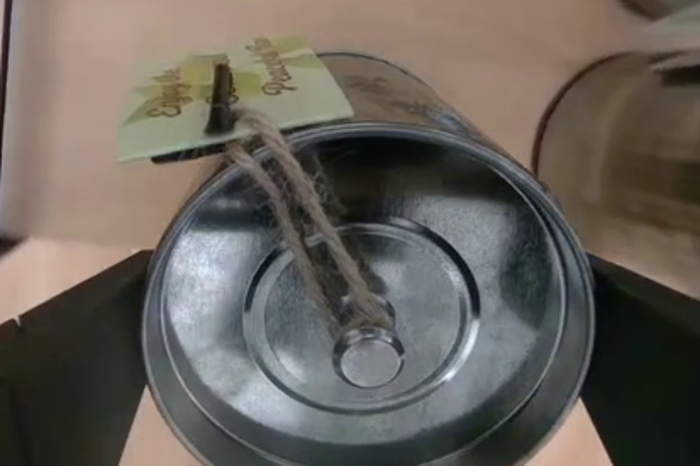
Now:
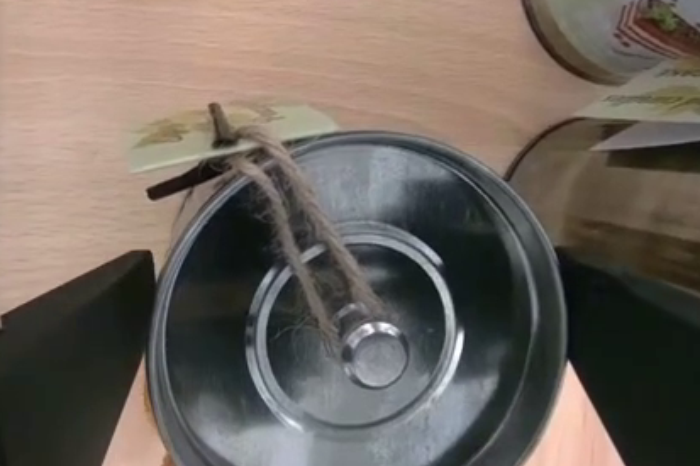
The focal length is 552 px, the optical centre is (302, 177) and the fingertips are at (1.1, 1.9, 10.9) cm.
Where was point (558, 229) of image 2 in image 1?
[598, 164]
